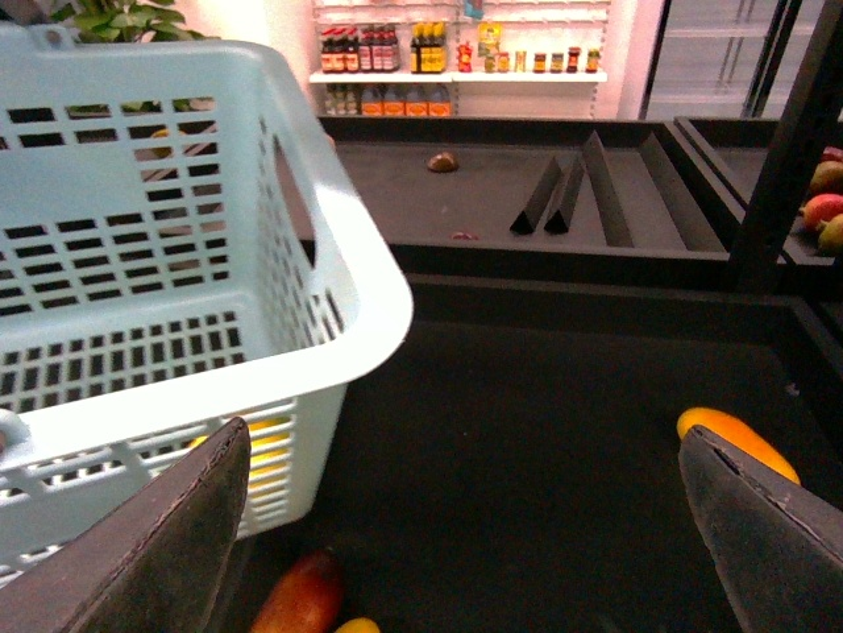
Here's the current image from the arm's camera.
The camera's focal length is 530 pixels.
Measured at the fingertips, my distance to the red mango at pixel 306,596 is forty centimetres.
